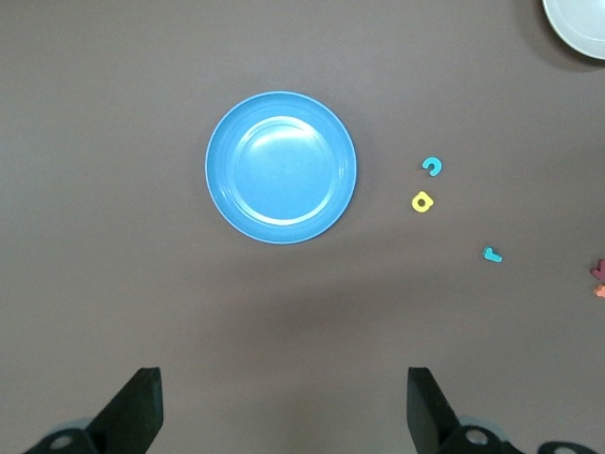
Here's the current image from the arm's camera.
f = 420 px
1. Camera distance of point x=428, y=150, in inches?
21.8
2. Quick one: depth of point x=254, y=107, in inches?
21.3
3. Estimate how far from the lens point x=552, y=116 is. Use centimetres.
53.9
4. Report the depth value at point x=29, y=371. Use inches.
24.9
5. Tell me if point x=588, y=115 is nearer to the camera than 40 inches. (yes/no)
yes
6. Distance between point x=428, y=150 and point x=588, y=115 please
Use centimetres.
21.7
